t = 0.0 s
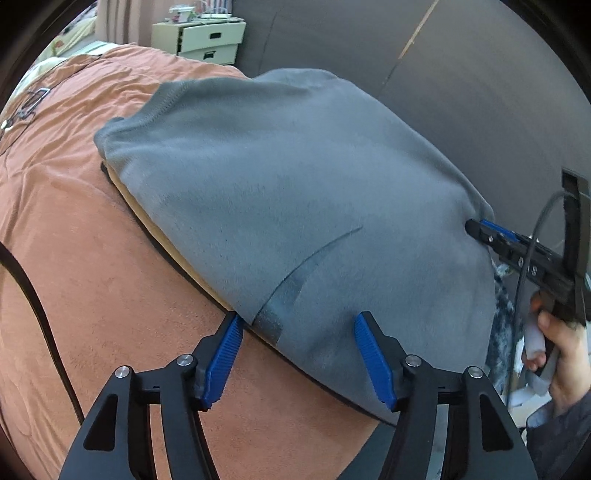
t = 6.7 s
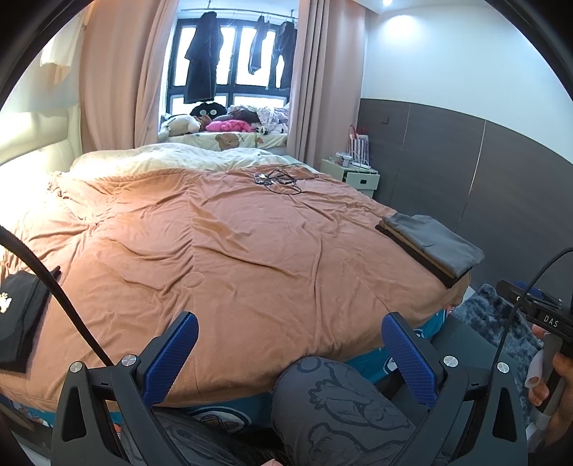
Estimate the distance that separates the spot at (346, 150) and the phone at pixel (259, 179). 1240 millimetres.
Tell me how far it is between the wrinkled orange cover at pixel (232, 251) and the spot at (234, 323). 221 millimetres.
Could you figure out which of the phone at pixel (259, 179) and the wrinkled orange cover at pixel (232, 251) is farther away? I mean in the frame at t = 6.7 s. The phone.
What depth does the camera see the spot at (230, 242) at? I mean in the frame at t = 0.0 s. 112 millimetres.
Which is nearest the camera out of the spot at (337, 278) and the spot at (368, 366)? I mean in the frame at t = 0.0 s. The spot at (368, 366).
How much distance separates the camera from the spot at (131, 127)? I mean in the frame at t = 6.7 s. 1160 millimetres.
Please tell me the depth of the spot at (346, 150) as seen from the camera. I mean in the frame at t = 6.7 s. 1923 millimetres.
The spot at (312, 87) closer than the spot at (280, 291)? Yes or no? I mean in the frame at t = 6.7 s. No.
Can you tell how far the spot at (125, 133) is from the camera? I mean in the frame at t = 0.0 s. 117 millimetres.
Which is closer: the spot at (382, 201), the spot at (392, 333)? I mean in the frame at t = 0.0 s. The spot at (392, 333).
